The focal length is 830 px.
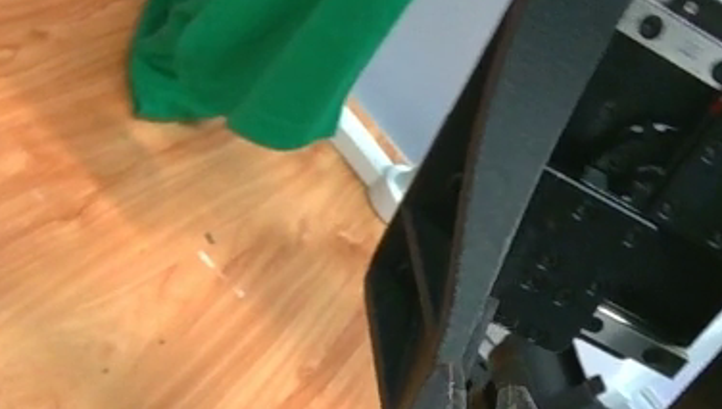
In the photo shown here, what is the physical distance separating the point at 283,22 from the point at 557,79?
14.29 inches

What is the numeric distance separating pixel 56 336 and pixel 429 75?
483mm

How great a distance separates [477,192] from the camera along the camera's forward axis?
0.170m

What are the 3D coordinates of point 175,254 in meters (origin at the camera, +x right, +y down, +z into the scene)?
(-0.121, 0.035, 0.580)

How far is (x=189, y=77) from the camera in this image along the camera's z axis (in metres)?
0.570

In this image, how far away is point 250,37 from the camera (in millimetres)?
529

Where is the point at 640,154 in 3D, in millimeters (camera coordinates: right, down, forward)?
(68, -12, 197)

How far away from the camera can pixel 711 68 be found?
0.182 m

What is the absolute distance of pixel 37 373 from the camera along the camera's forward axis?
0.470 meters

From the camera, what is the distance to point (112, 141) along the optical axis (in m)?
0.603

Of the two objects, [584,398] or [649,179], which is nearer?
[649,179]

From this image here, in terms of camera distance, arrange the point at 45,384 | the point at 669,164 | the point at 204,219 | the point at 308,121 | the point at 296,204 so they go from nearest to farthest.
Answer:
1. the point at 669,164
2. the point at 45,384
3. the point at 308,121
4. the point at 204,219
5. the point at 296,204

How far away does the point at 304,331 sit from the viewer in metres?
0.613

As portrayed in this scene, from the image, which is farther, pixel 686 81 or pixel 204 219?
pixel 204 219

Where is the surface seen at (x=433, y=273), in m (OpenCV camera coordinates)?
(0.017, 0.016, 0.191)

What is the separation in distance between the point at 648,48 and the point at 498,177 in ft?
0.158

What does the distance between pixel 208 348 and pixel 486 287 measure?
0.410m

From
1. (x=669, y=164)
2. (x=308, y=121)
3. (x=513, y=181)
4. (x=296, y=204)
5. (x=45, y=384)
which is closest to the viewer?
(x=513, y=181)

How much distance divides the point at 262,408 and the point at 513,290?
36.4 centimetres

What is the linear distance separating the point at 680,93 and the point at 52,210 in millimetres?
438

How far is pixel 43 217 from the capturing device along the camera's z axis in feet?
1.745

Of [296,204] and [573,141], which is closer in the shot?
[573,141]

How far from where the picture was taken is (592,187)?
19.9 cm
